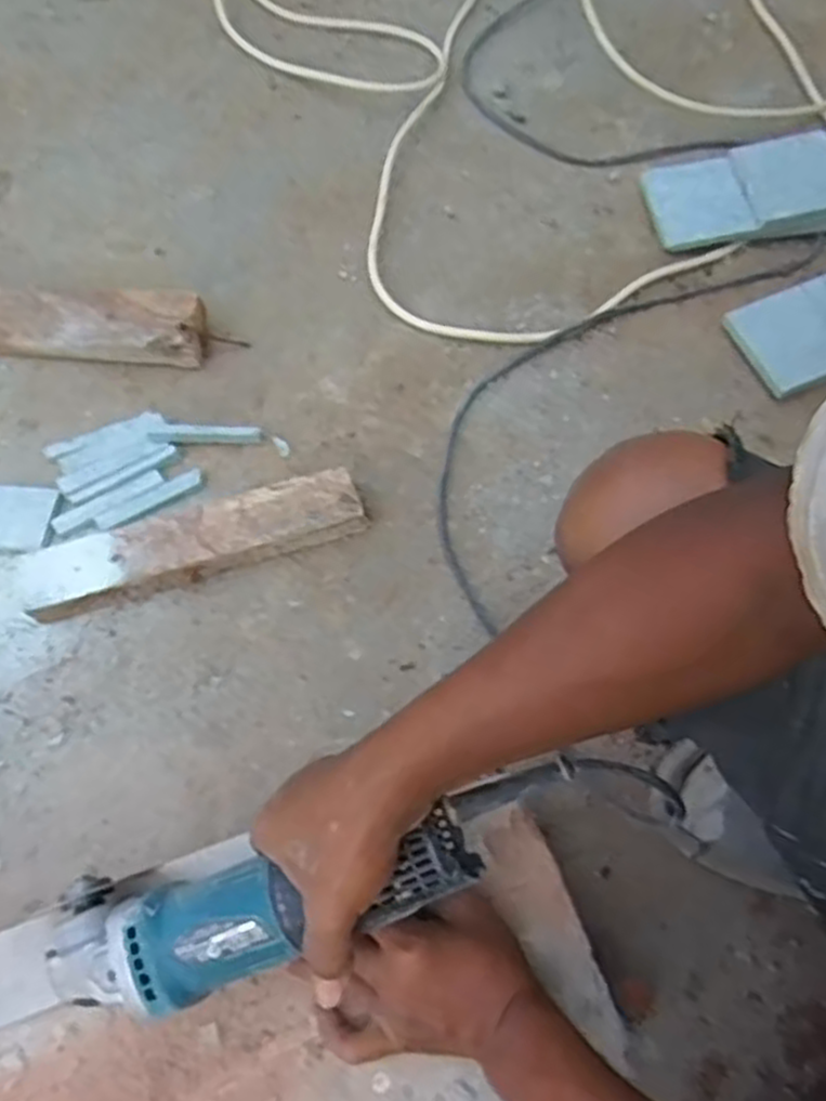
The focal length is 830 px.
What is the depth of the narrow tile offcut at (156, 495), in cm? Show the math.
Edge pixels: (96, 527), (203, 476)
Physical size ≈ 10.6 cm
Apparent size = √((203 - 96)² + (527 - 476)²) = 119 px
Distance = focal length × physical size / apparent size = 830 × 10.6 / 119 = 73.9 cm
